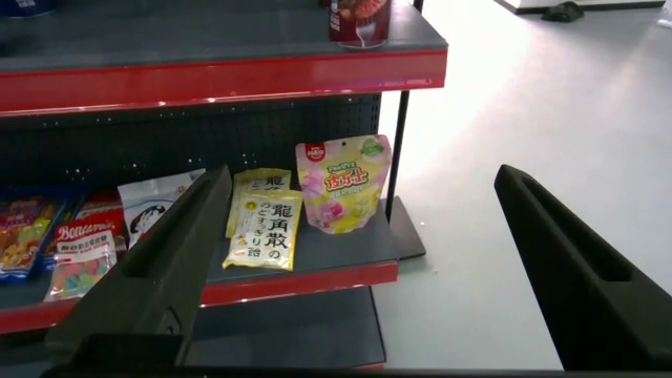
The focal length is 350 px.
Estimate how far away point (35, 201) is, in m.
0.730
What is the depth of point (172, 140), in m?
0.768
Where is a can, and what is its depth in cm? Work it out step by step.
Pixel: (358, 16)
Endpoints: (330, 24), (389, 24)
Size in pixels = 389 − 330 = 59 px
Physical size ≈ 6.0 cm
Distance from the camera = focal length × physical size ÷ size in pixels = 350 × 6.0 ÷ 59 = 35.6 cm
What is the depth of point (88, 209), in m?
0.727
